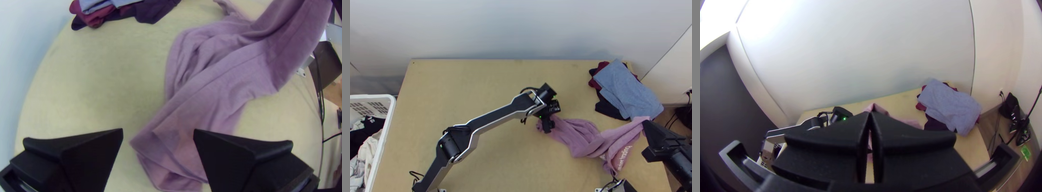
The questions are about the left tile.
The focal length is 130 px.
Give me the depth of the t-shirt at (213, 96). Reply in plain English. The camera sees the t-shirt at (213, 96) at a depth of 163 millimeters.
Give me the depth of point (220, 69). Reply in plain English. The camera sees point (220, 69) at a depth of 176 millimeters.
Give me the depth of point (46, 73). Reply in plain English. The camera sees point (46, 73) at a depth of 208 millimeters.
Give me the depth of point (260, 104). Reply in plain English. The camera sees point (260, 104) at a depth of 177 millimeters.
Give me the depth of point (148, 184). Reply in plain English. The camera sees point (148, 184) at a depth of 136 millimeters.
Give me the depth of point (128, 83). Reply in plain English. The camera sees point (128, 83) at a depth of 191 millimeters.
